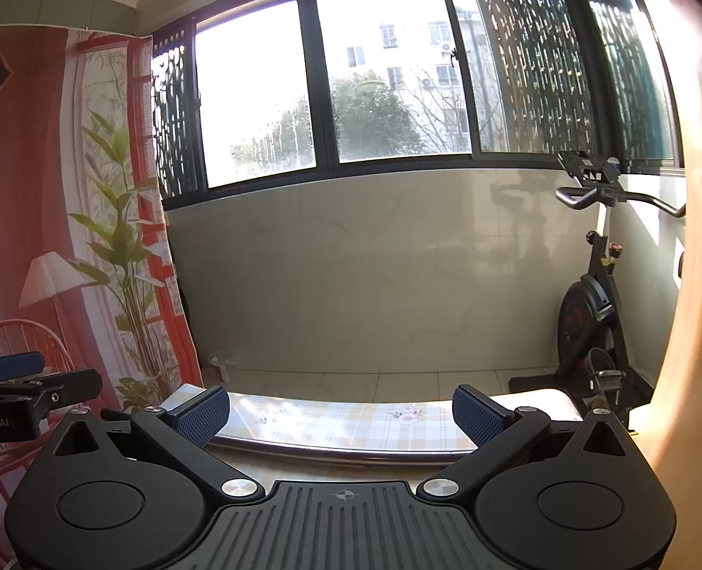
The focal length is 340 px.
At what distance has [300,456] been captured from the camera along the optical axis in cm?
54.1

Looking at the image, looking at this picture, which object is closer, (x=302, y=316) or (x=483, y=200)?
(x=483, y=200)

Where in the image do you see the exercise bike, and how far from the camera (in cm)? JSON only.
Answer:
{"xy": [591, 308], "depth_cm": 104.2}

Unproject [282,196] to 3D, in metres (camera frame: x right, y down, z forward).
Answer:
(-0.339, -0.445, 1.659)

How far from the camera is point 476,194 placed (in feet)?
4.780

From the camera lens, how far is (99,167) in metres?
0.852

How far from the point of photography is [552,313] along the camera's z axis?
4.954 feet

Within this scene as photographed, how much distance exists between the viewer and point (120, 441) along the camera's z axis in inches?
2.73

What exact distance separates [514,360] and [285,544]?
6.016 feet

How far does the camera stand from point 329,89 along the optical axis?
1.591 metres

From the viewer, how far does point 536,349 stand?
62.10 inches

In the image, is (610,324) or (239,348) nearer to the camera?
(610,324)

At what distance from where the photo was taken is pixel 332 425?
65.8cm

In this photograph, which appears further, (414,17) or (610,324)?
(414,17)

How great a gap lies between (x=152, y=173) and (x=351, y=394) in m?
1.344

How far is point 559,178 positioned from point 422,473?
1.434m

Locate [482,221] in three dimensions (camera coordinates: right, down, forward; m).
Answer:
(0.600, -0.298, 1.484)

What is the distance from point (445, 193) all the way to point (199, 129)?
1.470m
